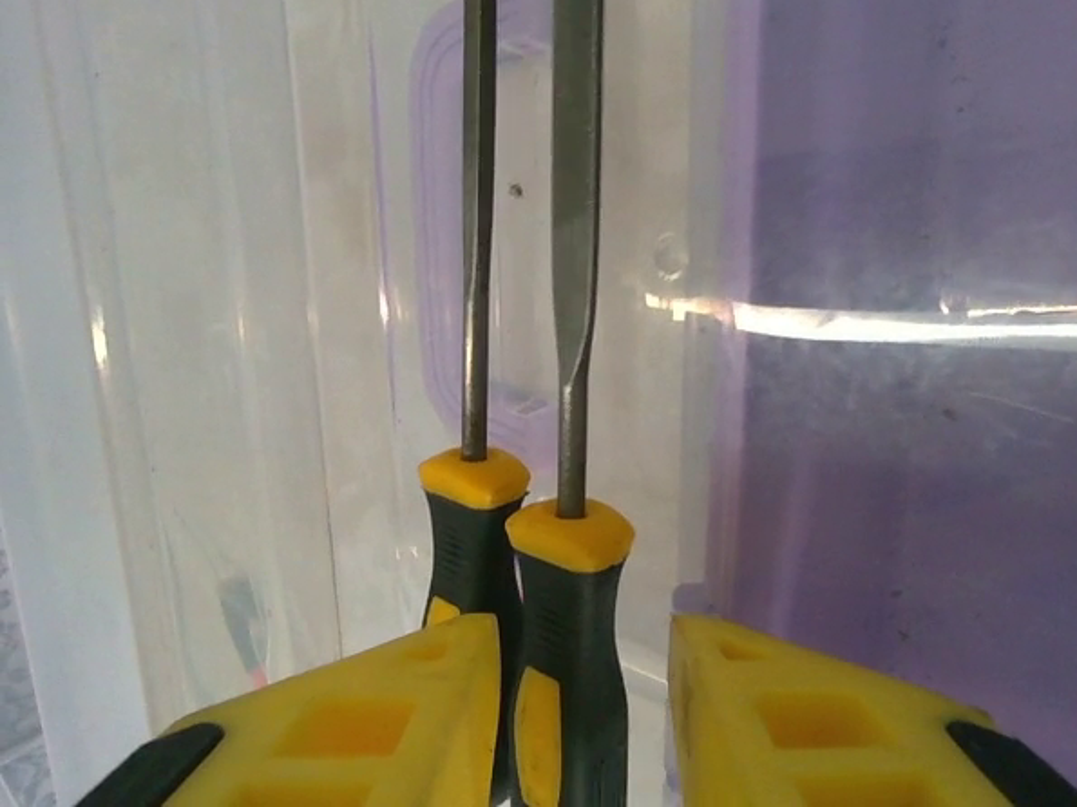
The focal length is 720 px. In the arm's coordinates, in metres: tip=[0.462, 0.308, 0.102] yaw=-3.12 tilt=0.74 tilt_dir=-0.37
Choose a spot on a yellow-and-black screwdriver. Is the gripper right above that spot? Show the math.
Yellow-and-black screwdriver: at (569, 540)
Spot straight below the gripper: (584, 649)
Offset right in the image ~ -0.003 m
Offset up in the image ~ 0.014 m
Image right, in the arm's axes = (cos(yaw), sin(yaw)) = (cos(-3.12), sin(-3.12)) = (-1.000, -0.022)
Image up, in the arm's axes = (-sin(yaw), cos(yaw)) = (0.022, -1.000)
Move = offset right * image right + offset up * image up = -0.003 * (-1.000, -0.022) + 0.014 * (0.022, -1.000) = (0.003, -0.014) m
Target = tip + move = (0.462, 0.308) + (0.003, -0.014) = (0.465, 0.294) m
Length of the move = sqrt(0.003**2 + (-0.014)**2) = 0.014 m
Lined up (within 0.02 m)? 0.014 < 0.02, so yes
